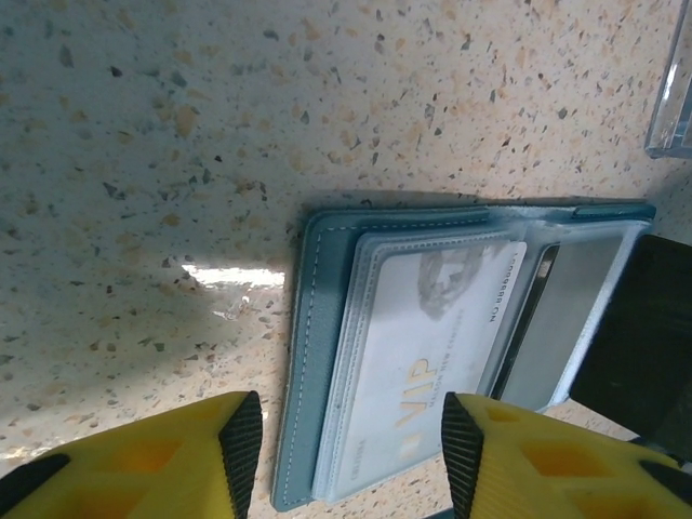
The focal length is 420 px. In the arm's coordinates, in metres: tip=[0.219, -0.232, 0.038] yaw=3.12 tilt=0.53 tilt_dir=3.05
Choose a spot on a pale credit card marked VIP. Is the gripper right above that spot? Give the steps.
Pale credit card marked VIP: at (422, 335)
Going straight down, the gripper lands at: (308, 353)
Offset right in the picture: about 0.032 m
Offset up in the picture: about -0.003 m
Picture right, in the arm's axes = (cos(yaw), sin(yaw)) = (cos(3.12), sin(3.12)) = (-1.000, 0.022)
Picture up, in the arm's axes = (-sin(yaw), cos(yaw)) = (-0.022, -1.000)
Move = offset right * picture right + offset up * picture up = 0.032 * (-1.000, 0.022) + (-0.003) * (-0.022, -1.000) = (-0.032, 0.004) m
New position = tip + move = (0.219, -0.232) + (-0.032, 0.004) = (0.187, -0.228) m
Length of the move = sqrt((-0.032)^2 + 0.004^2) = 0.032 m
Lined up (within 0.02 m)? 0.032 >= 0.02, so no
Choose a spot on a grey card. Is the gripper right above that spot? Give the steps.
Grey card: at (562, 315)
Going straight down, the gripper lands at: (308, 353)
Offset right in the picture: about 0.102 m
Offset up in the picture: about -0.022 m, after correcting for the viewing angle (in raw pixels, the point is above the landing spot)
Picture right, in the arm's axes = (cos(yaw), sin(yaw)) = (cos(3.12), sin(3.12)) = (-1.000, 0.022)
Picture up, in the arm's axes = (-sin(yaw), cos(yaw)) = (-0.022, -1.000)
Move = offset right * picture right + offset up * picture up = 0.102 * (-1.000, 0.022) + (-0.022) * (-0.022, -1.000) = (-0.102, 0.024) m
New position = tip + move = (0.219, -0.232) + (-0.102, 0.024) = (0.117, -0.208) m
Length of the move = sqrt((-0.102)^2 + 0.024^2) = 0.105 m
Lined up (within 0.02 m)? 0.105 >= 0.02, so no
